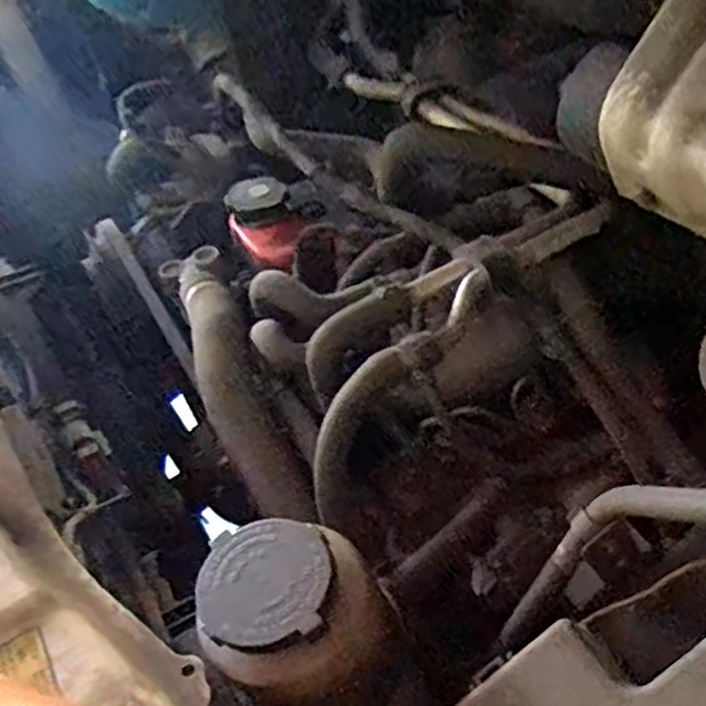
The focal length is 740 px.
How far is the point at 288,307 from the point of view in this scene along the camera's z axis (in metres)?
0.629

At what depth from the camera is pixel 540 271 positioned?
1.887 ft

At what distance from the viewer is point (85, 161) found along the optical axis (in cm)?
102.7

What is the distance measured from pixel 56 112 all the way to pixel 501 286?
67.5cm

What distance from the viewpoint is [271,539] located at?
1.180ft

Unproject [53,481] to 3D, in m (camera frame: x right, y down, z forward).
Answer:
(-0.213, 0.097, 0.558)

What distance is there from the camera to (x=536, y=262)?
569mm

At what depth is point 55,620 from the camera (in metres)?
0.398

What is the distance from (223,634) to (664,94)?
0.318m

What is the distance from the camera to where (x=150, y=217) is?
838mm

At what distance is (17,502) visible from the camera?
1.572 feet

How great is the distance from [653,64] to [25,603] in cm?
41.4

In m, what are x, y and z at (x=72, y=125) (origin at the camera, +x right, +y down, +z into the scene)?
(-0.325, -0.255, 1.013)

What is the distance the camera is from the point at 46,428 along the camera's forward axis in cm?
61.1

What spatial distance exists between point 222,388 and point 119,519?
13.9 cm

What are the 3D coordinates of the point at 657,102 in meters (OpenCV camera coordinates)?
(0.140, -0.111, 0.350)
